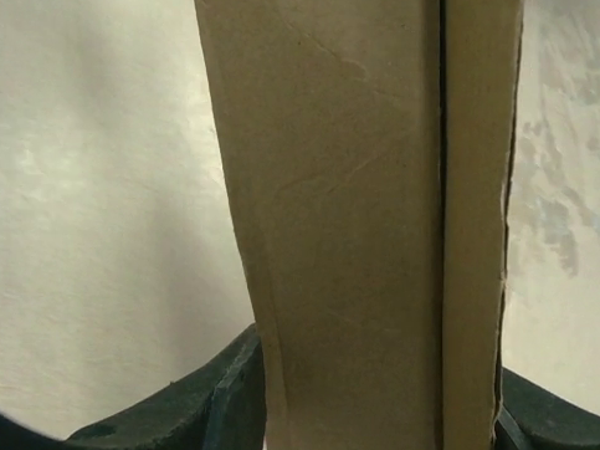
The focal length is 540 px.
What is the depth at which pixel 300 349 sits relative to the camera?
4.54 inches

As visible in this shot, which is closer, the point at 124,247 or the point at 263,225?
the point at 263,225

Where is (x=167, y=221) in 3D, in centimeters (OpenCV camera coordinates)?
(-6.3, -0.2, 26.8)

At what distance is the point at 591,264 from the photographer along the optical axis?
412 millimetres

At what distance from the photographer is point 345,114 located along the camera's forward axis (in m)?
0.096

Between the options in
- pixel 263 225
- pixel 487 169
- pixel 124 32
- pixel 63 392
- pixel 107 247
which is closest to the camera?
pixel 487 169

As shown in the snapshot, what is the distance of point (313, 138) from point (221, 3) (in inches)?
1.15

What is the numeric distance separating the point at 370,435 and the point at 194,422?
0.051m

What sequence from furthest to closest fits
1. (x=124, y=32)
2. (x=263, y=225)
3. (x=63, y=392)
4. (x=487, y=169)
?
(x=124, y=32) > (x=63, y=392) > (x=263, y=225) > (x=487, y=169)

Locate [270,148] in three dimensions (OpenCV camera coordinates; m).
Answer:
(-0.005, -0.014, 0.102)

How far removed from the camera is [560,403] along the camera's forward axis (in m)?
0.083

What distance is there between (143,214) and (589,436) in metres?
0.232

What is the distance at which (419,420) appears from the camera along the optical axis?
11.2cm

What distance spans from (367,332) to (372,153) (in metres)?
0.037

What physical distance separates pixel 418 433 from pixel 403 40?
0.080 meters

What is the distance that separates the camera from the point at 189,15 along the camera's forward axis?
11.78 inches

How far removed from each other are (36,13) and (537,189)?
343mm

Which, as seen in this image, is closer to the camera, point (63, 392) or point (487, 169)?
point (487, 169)

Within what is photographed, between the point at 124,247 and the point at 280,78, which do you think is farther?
the point at 124,247

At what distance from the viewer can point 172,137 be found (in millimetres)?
279

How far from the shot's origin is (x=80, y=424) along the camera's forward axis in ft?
0.763

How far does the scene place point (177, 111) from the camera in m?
0.283

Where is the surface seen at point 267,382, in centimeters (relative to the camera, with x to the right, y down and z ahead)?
(-0.7, 3.5, 12.1)
